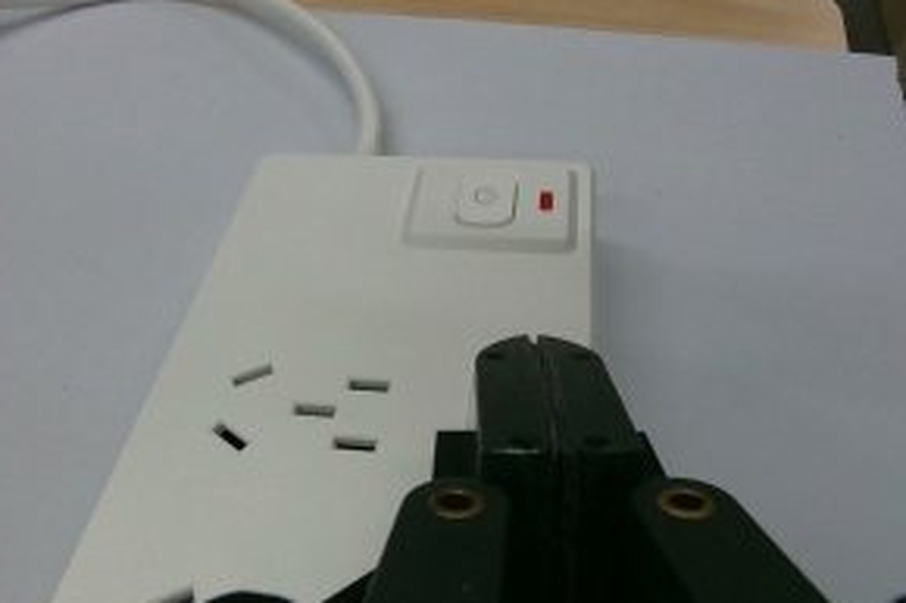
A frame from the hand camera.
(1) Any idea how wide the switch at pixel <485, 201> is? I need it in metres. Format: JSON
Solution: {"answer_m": 0.013}
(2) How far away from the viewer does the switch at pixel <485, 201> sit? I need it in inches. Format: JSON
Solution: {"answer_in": 6.1}
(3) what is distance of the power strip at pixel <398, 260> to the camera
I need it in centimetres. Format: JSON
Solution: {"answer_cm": 14.7}
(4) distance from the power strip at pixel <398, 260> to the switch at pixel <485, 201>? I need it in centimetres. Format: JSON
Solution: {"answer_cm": 2.5}
